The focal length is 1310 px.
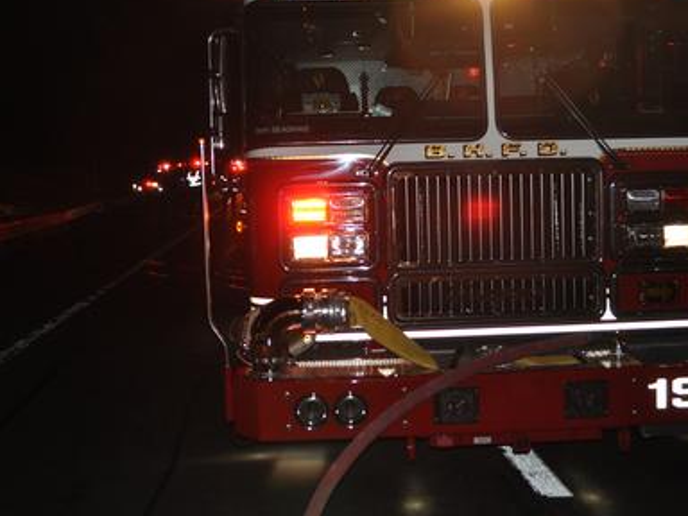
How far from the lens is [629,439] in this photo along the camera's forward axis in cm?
673

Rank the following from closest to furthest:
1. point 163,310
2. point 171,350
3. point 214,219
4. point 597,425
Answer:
point 597,425, point 214,219, point 171,350, point 163,310

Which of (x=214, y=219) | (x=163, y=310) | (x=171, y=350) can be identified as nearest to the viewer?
(x=214, y=219)

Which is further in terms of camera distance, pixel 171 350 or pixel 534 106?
pixel 171 350

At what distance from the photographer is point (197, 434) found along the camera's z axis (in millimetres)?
8133

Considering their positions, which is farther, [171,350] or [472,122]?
[171,350]

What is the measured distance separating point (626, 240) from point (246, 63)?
201 cm

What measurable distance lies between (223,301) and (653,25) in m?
9.70

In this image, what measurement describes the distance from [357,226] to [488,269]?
25.5 inches

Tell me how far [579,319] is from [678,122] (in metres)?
1.08

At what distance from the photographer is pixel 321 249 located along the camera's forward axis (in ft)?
20.2

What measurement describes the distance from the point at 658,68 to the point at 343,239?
1784mm

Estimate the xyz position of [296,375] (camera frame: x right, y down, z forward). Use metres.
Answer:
(-0.20, 0.50, 5.66)

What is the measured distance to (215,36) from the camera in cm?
625

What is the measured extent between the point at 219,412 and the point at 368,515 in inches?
108

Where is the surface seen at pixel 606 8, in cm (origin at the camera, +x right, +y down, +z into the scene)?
(130, -124, 642)

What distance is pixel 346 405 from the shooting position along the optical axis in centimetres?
558

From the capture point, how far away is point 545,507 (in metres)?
6.21

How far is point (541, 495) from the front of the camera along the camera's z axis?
6.45 m

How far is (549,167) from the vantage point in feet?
20.2

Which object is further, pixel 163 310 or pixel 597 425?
pixel 163 310

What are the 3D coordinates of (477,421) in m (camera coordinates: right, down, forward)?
(0.57, 0.70, 5.64)

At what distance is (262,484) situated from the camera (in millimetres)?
6885
